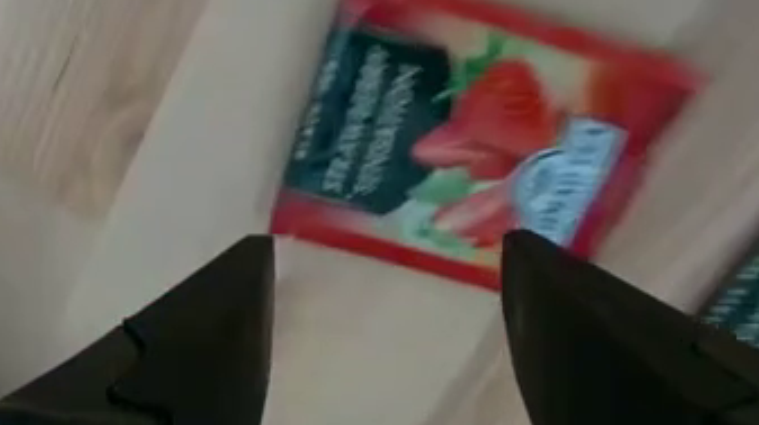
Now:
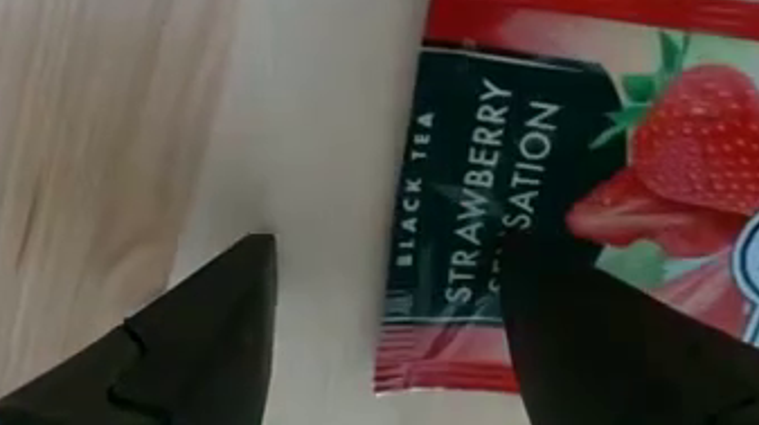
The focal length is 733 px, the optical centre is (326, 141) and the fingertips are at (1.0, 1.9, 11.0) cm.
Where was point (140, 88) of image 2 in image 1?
out of view
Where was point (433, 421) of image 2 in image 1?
[305, 256]
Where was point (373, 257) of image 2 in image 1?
[277, 143]
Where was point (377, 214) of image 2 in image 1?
[284, 115]
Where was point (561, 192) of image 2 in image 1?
[414, 129]
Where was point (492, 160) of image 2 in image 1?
[370, 99]
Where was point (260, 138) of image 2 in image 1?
[217, 53]
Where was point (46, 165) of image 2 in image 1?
[82, 30]
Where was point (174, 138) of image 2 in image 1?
[166, 38]
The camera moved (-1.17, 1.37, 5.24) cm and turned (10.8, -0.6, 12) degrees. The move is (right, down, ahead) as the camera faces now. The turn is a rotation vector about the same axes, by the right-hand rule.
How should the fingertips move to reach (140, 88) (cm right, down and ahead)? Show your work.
In image 1: out of view, so can't triangulate
Estimated depth ≈ 9.7 cm
Right of the camera = (x − centre x) × depth ÷ focal length = (140 − 326) × 9.7 ÷ 733 = -2.5 cm
Down from the camera = (y − centre y) × depth ÷ focal length = (88 − 141) × 9.7 ÷ 733 = -0.7 cm
From the fingertips = (right, down, depth) − fingertips = (-2.5, -0.7, 9.7) − (1.0, 1.9, 11.0) = (-3.5, -2.6, -1.3) cm
Between the fingers? no
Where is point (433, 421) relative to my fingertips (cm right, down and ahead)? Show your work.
In image 1: (305, 256)
Lens distortion: small
Corrected for the turn = (305, 256) rotated by (-10.8, 0.6, -12) degrees = (352, 404)
Disparity in x = 352 − 433 = -81 px
Pixels from centre = 352 − 326 = 26 px
Depth = (focal length × move right − pixels from centre × move ahead) ÷ disparity = (733 × (-1.17) − 26 × 5.24) ÷ (-81) = (-857.61 − 136.24) ÷ (-81) = -993.85 ÷ (-81) = 12.3 cm
Right of the camera = (x − centre x) × depth ÷ focal length = (433 − 326) × 12.3 ÷ 733 = 1.8 cm
Down from the camera = (y − centre y) × depth ÷ focal length = (421 − 141) × 12.3 ÷ 733 = 4.7 cm
From the fingertips = (right, down, depth) − fingertips = (1.8, 4.7, 12.3) − (1.0, 1.9, 11.0) = (0.8, 2.8, 1.3) cm
Between the fingers? no
